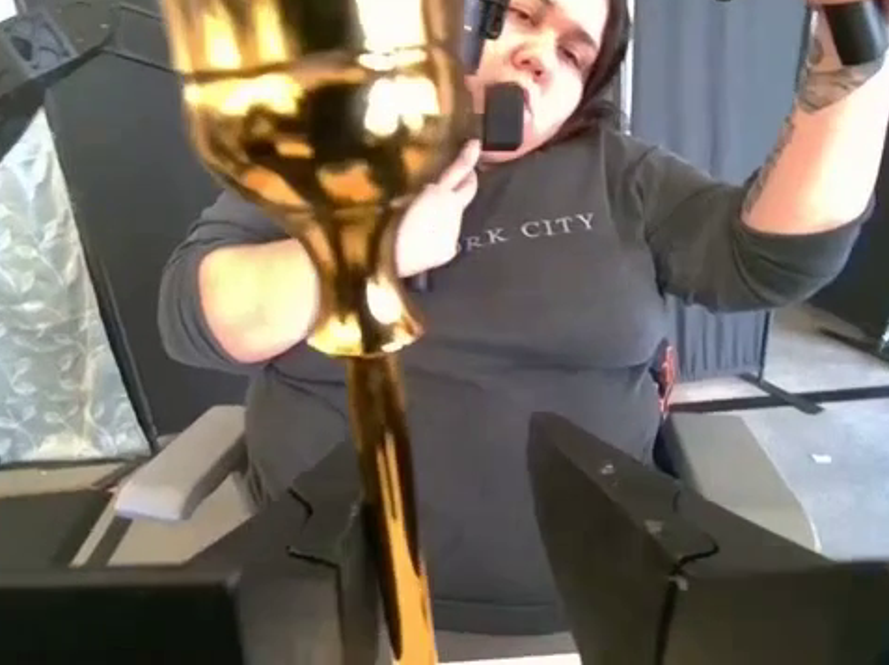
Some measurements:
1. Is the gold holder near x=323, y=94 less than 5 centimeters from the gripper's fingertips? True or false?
false
